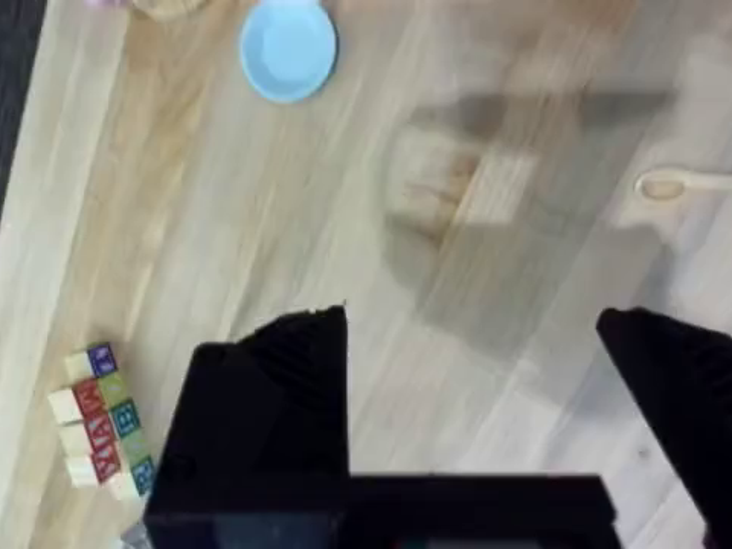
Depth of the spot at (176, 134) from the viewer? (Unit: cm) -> 47.6 centimeters.
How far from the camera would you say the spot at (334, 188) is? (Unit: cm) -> 44.5 centimeters.
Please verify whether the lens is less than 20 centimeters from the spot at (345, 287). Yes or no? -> No.
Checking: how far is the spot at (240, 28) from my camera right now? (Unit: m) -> 0.444 meters.
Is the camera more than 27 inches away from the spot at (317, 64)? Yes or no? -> No.
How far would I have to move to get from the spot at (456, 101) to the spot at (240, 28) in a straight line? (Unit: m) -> 0.185 meters.
